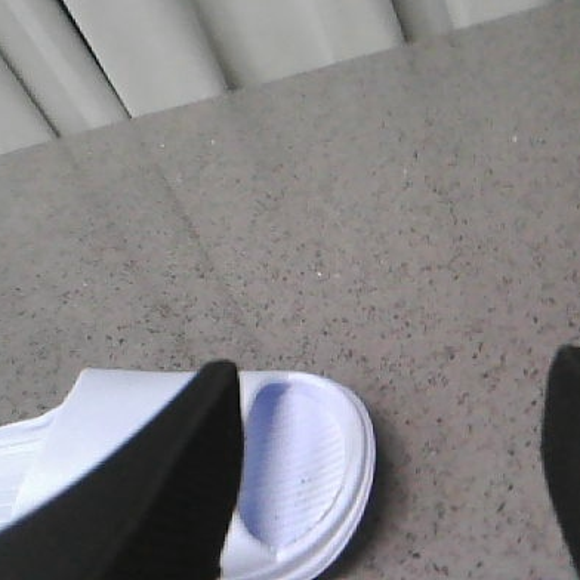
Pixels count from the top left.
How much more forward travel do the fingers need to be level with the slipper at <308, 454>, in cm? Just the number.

14.2

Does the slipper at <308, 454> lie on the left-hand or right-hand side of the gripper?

left

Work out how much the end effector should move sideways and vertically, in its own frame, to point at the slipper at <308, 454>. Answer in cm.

left 3.4 / down 12.5

